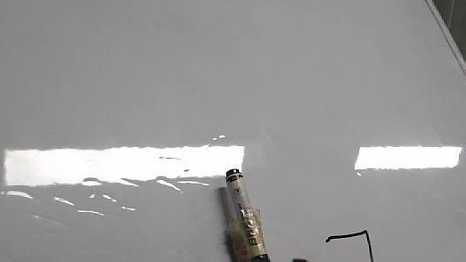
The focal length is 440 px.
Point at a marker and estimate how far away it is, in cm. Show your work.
Location: (245, 228)
Edge pixels: (234, 169), (252, 261)
Apparent span = sqrt((252 - 234)^2 + (261 - 169)^2) = 94 px
True span ≈ 8.1 cm
Depth = focal length * true span / apparent span = 440 * 8.1 / 94 = 37.9 cm
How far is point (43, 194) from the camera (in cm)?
31.7
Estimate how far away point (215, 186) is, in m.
0.389
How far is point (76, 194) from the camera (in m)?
0.328
